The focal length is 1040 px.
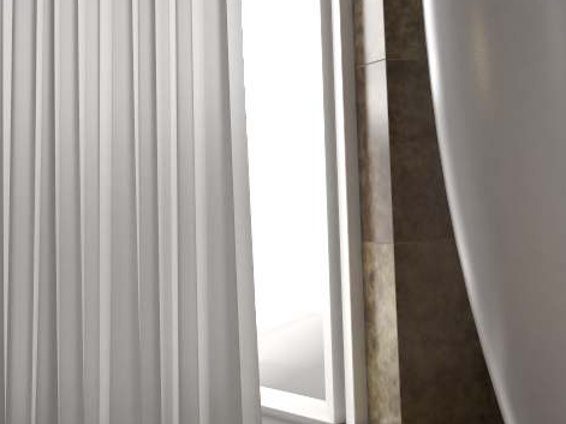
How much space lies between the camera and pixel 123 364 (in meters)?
1.76

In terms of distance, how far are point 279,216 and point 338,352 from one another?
35 cm

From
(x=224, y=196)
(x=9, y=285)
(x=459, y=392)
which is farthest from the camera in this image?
(x=459, y=392)

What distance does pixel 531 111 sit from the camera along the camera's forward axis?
4.08 ft

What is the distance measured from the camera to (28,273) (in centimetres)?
171

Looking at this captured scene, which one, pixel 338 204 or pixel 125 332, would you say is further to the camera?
pixel 338 204

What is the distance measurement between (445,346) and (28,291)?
80 centimetres

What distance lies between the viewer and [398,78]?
202 cm

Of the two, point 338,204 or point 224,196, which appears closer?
point 224,196

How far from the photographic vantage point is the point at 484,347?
1412 millimetres

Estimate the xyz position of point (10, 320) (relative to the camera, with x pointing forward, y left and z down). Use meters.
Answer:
(1.70, 0.42, 0.16)

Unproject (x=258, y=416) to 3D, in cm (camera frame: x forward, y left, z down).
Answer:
(189, 4, 34)

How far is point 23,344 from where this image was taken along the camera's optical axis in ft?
5.59

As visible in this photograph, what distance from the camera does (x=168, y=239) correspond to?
1.81 metres

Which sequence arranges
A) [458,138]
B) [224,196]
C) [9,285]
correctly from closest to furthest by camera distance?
1. [458,138]
2. [9,285]
3. [224,196]

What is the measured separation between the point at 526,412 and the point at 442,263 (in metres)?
0.72

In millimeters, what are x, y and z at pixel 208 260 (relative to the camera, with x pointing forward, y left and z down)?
(1820, 125, 77)

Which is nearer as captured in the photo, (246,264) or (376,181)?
(246,264)

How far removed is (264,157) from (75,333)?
2.63 ft

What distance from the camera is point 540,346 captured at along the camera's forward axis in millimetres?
1299

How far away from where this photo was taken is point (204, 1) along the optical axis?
5.98ft

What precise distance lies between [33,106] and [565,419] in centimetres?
95

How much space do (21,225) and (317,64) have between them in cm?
76
